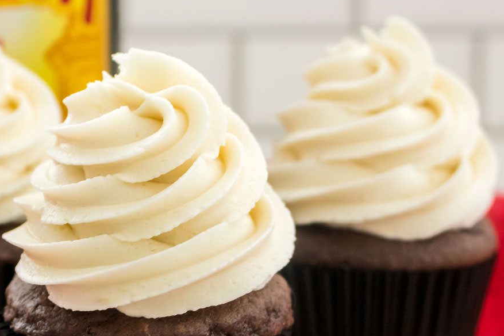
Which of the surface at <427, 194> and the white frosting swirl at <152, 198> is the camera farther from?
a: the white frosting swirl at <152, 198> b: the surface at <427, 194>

b

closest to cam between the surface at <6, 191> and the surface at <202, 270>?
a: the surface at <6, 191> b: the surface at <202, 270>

b

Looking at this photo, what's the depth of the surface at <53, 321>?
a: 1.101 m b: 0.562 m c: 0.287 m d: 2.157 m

c

